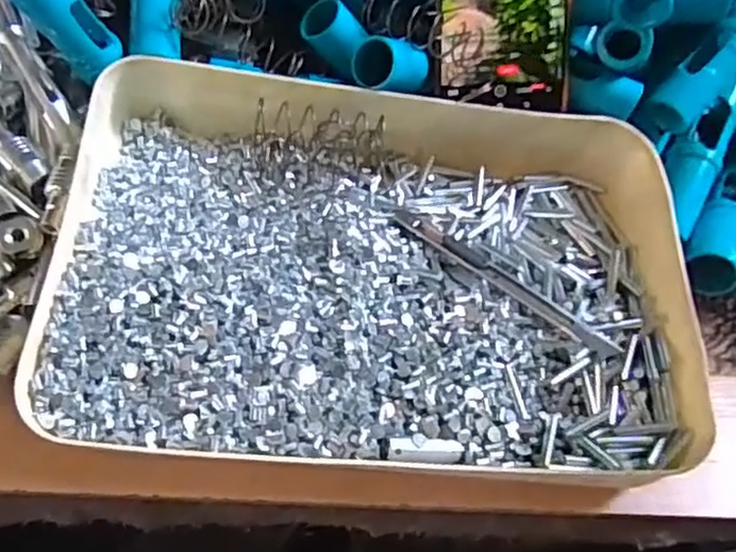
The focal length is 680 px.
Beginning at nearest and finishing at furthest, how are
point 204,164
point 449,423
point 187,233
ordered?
point 449,423
point 187,233
point 204,164

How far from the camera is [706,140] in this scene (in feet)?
1.48

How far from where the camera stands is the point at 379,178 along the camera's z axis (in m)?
0.43

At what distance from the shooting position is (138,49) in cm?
37.6

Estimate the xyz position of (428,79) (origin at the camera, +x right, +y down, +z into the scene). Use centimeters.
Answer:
(3.5, -11.9, 42.2)

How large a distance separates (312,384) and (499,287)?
123 millimetres

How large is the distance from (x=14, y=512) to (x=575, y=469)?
27.3cm

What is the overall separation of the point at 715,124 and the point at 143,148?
1.153ft

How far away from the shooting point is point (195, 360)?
1.044 feet

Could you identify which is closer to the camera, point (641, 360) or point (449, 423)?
point (449, 423)

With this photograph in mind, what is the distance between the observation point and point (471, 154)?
1.473ft

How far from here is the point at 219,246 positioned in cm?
36.4

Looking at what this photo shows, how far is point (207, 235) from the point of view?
1.209ft

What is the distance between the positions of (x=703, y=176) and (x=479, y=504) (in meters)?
0.24

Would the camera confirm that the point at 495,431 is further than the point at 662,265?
No

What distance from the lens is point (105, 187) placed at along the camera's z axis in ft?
1.24

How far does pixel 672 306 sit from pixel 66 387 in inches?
12.17

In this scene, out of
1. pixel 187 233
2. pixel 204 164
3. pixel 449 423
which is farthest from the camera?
pixel 204 164

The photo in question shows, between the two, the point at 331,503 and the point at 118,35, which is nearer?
the point at 331,503

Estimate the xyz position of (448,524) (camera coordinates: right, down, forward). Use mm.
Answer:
(40, 128, 362)

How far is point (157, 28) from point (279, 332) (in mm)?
189

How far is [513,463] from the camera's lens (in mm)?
331

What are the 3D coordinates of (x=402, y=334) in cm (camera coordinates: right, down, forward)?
(1.7, 3.0, 35.6)
